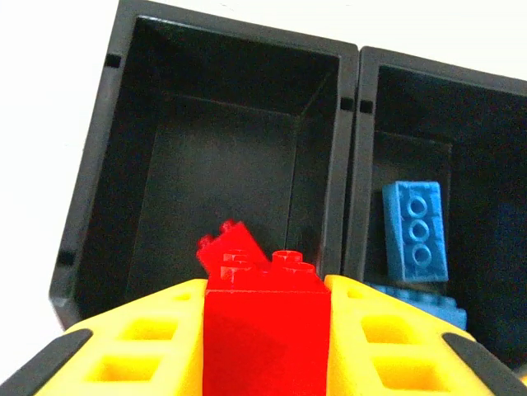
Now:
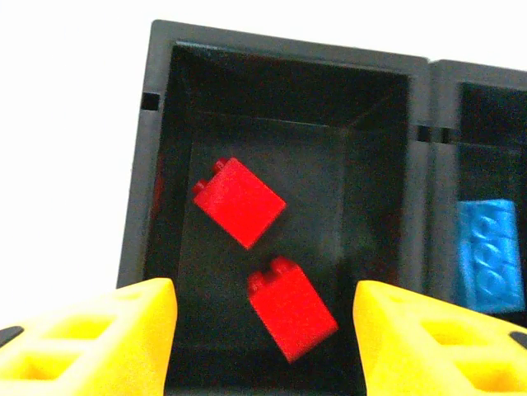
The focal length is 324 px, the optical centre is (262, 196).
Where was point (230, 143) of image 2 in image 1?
[192, 124]
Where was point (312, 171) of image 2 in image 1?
[266, 153]
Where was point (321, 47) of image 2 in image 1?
[265, 29]
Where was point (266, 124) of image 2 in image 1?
[226, 109]
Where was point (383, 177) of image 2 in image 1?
[320, 148]
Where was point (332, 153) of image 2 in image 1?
[285, 138]
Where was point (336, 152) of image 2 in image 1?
[289, 137]
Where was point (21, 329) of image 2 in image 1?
on the gripper
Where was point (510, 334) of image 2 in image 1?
on the gripper
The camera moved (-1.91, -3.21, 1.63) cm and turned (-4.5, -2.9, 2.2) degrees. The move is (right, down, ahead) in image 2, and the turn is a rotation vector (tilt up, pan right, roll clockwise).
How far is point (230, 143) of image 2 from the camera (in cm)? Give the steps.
In image 1: (192, 124)
Lens distortion: small
With the camera's turn undone = (192, 124) rotated by (4.5, 2.9, -2.2) degrees = (205, 100)
Shift in y = 100 − 143 = -43 px
Pixels from centre = 100 − 196 = -96 px
Depth = (focal length × move down − pixels from centre × move ahead) / shift = (324 × (-3.21) − (-96) × 1.63) / (-43) = (-1040.04 − (-156.48)) / (-43) = -883.56 / (-43) = 20.5 cm
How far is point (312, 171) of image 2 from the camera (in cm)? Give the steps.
In image 1: (266, 153)
Lens distortion: small
With the camera's turn undone = (266, 153) rotated by (4.5, 2.9, -2.2) degrees = (280, 126)
Shift in y = 126 − 171 = -45 px
Pixels from centre = 126 − 196 = -70 px
Depth = (focal length × move down − pixels from centre × move ahead) / shift = (324 × (-3.21) − (-70) × 1.63) / (-45) = (-1040.04 − (-114.1)) / (-45) = -925.94 / (-45) = 20.6 cm
